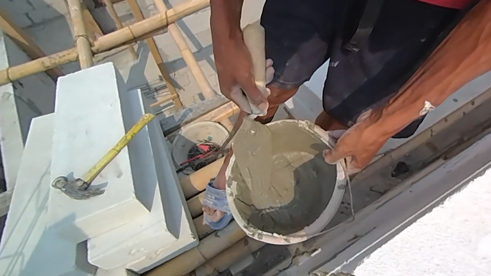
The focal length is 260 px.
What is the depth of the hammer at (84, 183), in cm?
67.3
